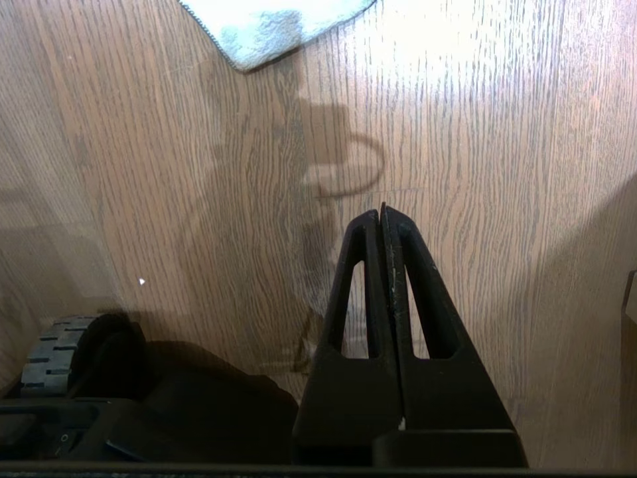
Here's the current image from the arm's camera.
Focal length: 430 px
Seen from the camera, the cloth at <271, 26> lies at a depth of 37.7 centimeters.
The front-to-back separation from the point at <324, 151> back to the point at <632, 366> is 9.5 centimeters.
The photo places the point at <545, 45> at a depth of 38.8 centimeters.
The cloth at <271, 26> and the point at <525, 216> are 32.5 centimeters apart.
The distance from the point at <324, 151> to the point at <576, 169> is 26.7 centimeters.
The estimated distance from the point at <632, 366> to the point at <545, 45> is 43.8 centimeters.
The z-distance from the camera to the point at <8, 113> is 45.5 centimeters.
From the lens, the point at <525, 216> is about 45.9 centimeters away.
